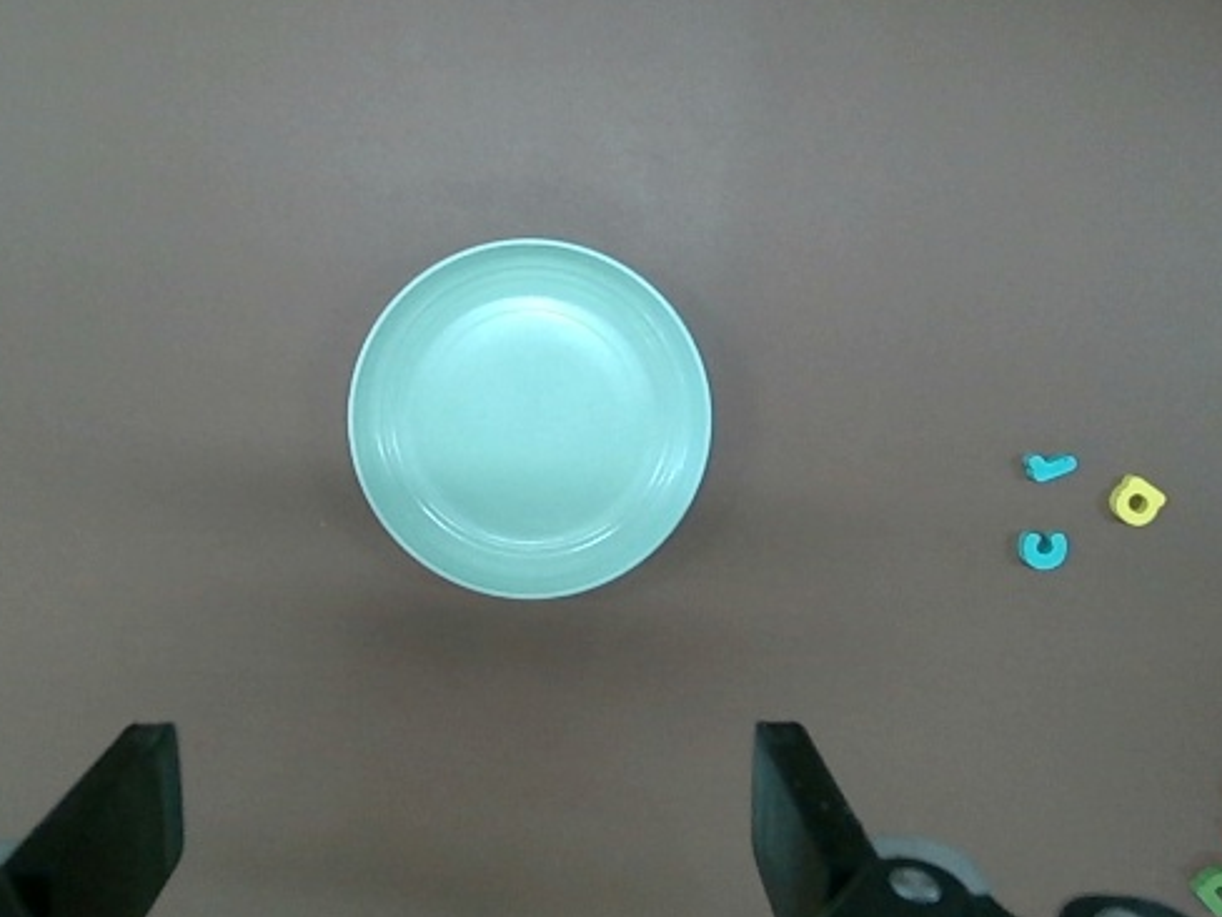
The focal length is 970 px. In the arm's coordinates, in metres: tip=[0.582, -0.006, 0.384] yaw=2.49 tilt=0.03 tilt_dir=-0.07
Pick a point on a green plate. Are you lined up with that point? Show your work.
Green plate: pixel (532, 404)
Spot straight below the gripper: (532, 414)
Gap right in the picture: about -0.001 m
Gap up in the picture: about 0.006 m
Picture right, in the arm's axes = (cos(yaw), sin(yaw)) = (cos(2.49), sin(2.49)) = (-0.795, 0.606)
Picture up, in the arm's axes = (-sin(yaw), cos(yaw)) = (-0.606, -0.795)
Move = gap right * picture right + gap up * picture up = -0.001 * (-0.795, 0.606) + 0.006 * (-0.606, -0.795) = (-0.003, -0.005) m
New position = tip + move = (0.582, -0.006) + (-0.003, -0.005) = (0.579, -0.011) m
Distance to move = sqrt((-0.003)^2 + (-0.005)^2) = 0.006 m
Lined up (within 0.02 m)? 0.006 < 0.02, so yes
